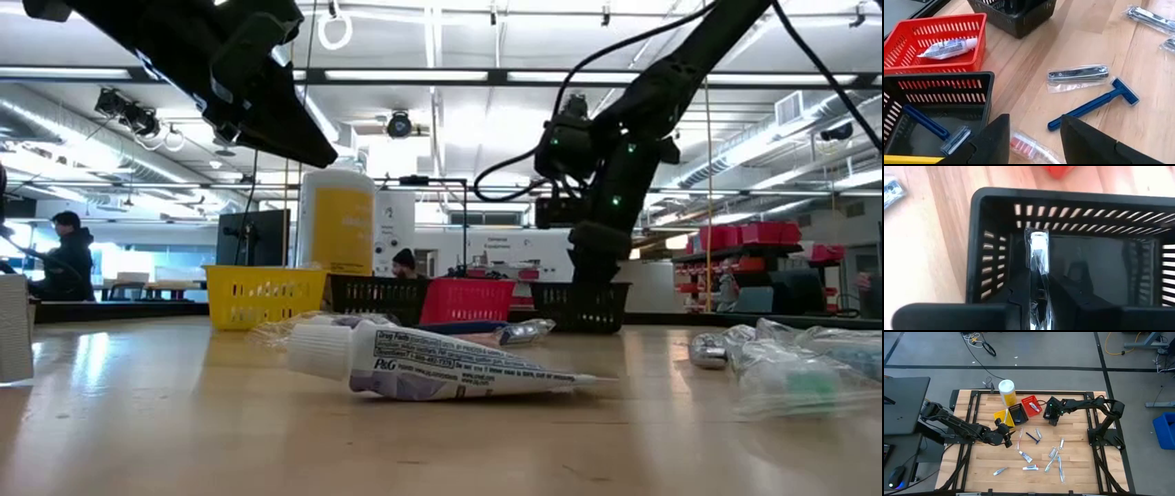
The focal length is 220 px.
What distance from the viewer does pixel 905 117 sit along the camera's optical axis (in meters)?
0.29

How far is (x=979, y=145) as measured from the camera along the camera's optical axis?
7.1 cm

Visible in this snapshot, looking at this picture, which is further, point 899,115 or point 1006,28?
point 1006,28

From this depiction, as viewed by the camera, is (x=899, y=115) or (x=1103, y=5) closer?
(x=899, y=115)

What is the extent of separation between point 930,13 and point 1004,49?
21.0 cm

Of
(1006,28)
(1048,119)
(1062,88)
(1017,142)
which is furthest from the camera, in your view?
(1006,28)

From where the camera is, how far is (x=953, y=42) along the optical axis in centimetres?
35.0

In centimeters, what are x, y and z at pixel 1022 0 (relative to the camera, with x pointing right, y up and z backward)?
(-1.3, 13.8, -37.7)

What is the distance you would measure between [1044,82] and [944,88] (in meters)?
0.14

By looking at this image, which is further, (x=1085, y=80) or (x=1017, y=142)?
(x=1085, y=80)

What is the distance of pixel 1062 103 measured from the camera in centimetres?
29.2

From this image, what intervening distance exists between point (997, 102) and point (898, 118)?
13.7 cm

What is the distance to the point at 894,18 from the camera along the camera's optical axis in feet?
6.88

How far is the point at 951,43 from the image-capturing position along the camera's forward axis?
1.143 feet

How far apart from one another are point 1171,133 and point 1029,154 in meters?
0.16

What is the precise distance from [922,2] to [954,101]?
92.37 inches

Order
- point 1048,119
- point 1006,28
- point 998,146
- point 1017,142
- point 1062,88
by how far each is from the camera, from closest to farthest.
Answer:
point 998,146, point 1017,142, point 1048,119, point 1062,88, point 1006,28

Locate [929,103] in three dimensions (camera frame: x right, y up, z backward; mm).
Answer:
(-141, -30, -302)

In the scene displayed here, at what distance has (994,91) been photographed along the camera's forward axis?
315mm

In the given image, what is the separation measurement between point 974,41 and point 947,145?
0.18m

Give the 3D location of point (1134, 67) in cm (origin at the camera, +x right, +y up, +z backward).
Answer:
(14.9, 2.1, -32.2)

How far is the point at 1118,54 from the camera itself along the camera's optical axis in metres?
0.34

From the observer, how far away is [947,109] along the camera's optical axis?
0.974 feet
